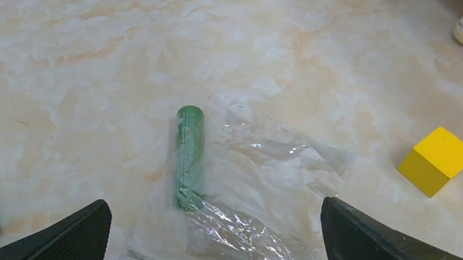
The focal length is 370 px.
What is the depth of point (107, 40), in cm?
30.2
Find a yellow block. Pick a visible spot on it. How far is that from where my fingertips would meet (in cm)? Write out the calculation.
Where the fingertips would meet: pixel (215, 207), depth ≈ 14.9 cm
Yellow block: pixel (441, 155), depth ≈ 19.8 cm
Forward = object depth − fingertip depth = 19.8 − 14.9 = 4.9 cm
Right of the fingertips ≈ 12.4 cm
Down from the fingertips ≈ -2.1 cm
Total distance = √(forward² + right² + down²) = √(4.9² + 12.4² + (-2.1)²) = 13.5 cm
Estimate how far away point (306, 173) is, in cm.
22.4
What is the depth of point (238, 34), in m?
0.294
